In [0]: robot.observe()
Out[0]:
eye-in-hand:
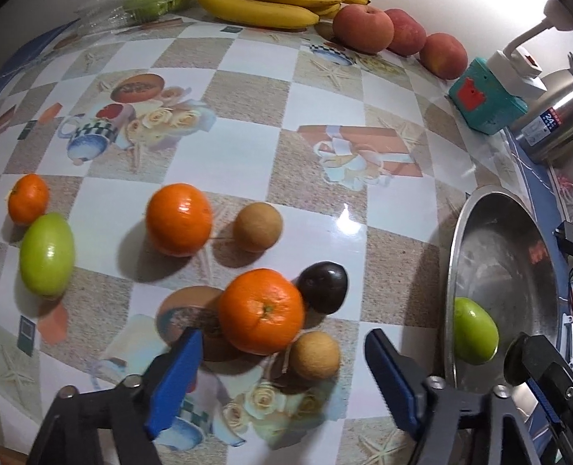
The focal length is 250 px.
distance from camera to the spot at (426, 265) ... 0.161 m
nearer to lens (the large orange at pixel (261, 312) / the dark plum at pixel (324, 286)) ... the large orange
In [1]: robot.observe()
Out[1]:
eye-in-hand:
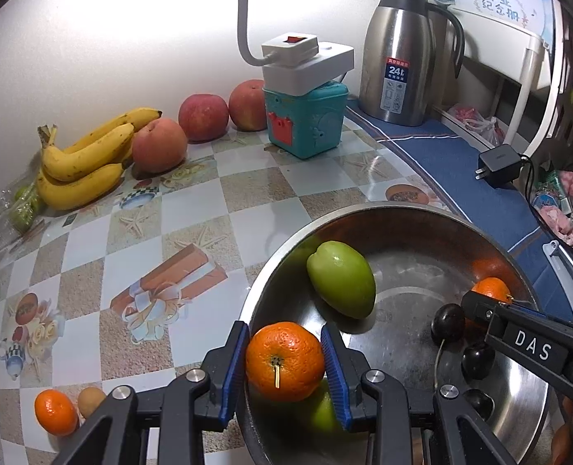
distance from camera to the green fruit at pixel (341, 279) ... 0.146 m
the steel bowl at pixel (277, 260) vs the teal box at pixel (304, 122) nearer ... the steel bowl
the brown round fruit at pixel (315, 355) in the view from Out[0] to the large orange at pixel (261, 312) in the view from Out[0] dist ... 0.037 m
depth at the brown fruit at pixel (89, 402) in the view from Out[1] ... 0.098 m
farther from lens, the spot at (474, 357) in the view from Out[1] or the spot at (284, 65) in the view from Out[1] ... the spot at (284, 65) in the view from Out[1]
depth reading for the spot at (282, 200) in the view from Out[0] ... 0.155 m
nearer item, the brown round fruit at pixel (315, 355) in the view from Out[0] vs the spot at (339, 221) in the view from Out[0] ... the brown round fruit at pixel (315, 355) in the view from Out[0]
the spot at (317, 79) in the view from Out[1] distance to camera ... 0.222 m
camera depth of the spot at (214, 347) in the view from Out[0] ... 0.120 m
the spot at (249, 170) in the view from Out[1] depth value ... 0.276 m
